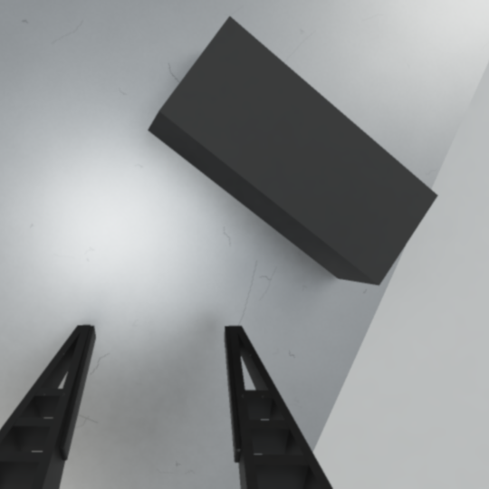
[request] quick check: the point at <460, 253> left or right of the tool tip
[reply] Right.
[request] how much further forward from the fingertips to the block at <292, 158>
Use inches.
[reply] 0.9 in.
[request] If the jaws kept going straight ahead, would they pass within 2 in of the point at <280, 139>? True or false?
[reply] False.
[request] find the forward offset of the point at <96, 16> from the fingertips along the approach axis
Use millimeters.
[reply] 57 mm.
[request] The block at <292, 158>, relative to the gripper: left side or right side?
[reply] Right.
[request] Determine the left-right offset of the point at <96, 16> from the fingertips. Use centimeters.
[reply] 2.2 cm left.
